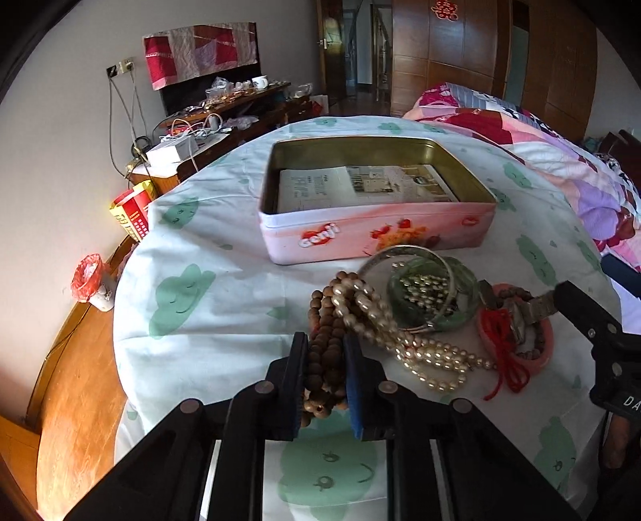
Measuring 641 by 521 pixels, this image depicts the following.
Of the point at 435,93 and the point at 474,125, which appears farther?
the point at 435,93

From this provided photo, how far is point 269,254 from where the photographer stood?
0.625 ft

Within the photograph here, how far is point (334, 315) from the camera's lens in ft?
0.457

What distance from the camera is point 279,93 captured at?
1.399 m

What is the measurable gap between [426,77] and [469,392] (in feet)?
10.503

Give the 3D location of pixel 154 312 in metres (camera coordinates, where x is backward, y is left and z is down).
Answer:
(-0.152, 0.126, 0.027)

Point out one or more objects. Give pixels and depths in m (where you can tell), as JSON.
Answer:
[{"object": "red cord", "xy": [506, 361]}, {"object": "pearl necklace", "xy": [384, 324]}, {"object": "silver bangle", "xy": [404, 250]}, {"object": "wooden bead bracelet", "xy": [326, 345]}, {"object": "cloud-patterned tablecloth", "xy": [192, 297], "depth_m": 0.159}, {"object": "green glass dish", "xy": [461, 304]}]

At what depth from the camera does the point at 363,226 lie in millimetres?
172

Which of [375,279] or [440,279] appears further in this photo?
[375,279]

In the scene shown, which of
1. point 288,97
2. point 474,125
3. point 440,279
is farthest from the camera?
point 288,97

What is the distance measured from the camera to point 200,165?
3.148 feet

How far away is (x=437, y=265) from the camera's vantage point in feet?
0.529

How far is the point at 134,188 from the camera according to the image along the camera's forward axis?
37.29 inches

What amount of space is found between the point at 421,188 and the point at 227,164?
26.2cm

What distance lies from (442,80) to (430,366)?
10.441 feet

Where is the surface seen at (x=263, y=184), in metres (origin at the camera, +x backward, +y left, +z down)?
(-0.185, 0.048, -0.073)

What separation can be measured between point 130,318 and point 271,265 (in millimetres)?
132

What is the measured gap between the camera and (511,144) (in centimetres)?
51.8
